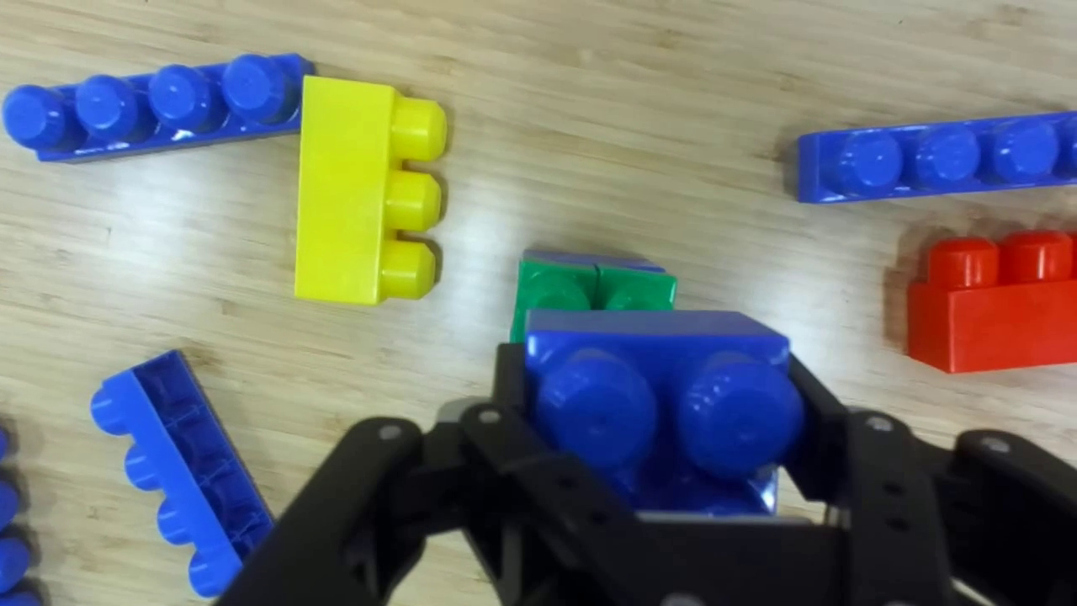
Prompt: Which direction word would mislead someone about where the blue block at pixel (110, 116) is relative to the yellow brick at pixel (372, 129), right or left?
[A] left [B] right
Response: B

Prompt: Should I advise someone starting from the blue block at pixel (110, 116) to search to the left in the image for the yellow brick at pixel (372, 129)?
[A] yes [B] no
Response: B

